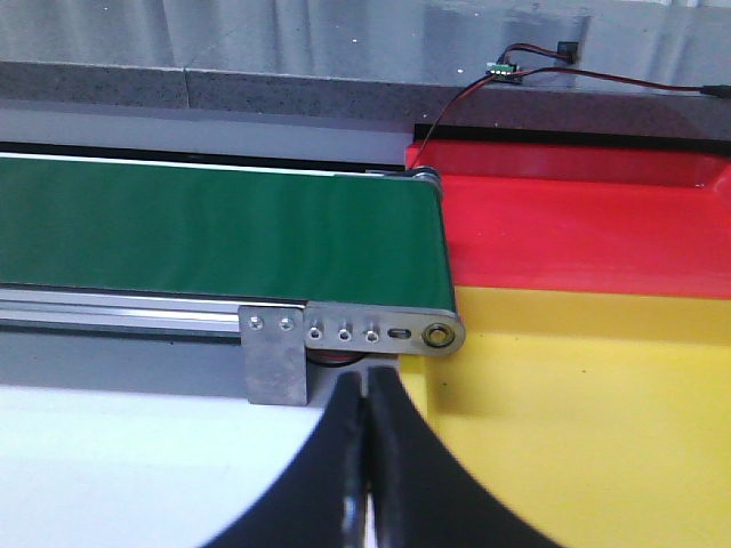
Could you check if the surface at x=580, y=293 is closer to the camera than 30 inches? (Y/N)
Y.
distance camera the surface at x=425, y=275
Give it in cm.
I'd say 30.7 centimetres.
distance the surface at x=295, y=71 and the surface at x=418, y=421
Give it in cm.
Close to 49.5 centimetres.
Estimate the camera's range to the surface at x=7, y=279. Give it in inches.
It's roughly 11.8 inches from the lens.
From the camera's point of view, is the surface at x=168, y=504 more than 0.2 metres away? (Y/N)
Y.
